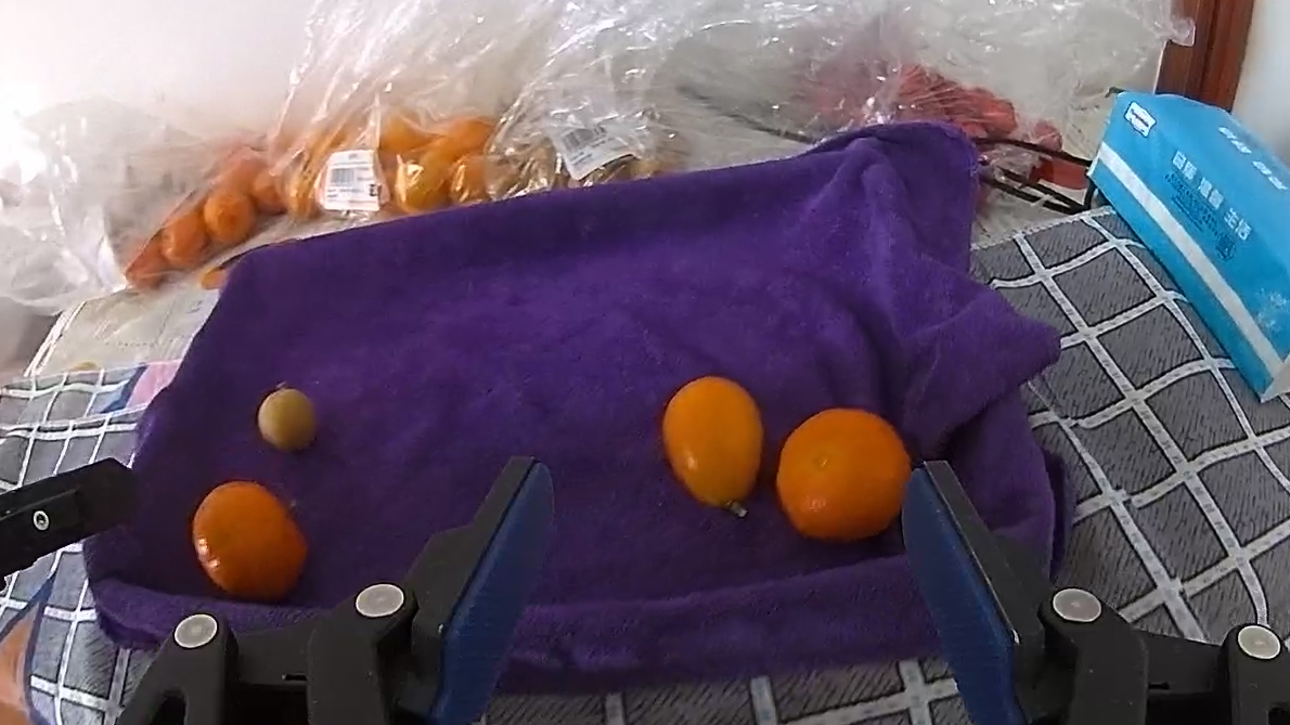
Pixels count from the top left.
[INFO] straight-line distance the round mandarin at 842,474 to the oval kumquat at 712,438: 42 millimeters
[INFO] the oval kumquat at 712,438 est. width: 33 millimeters
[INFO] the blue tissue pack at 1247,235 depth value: 209 millimeters
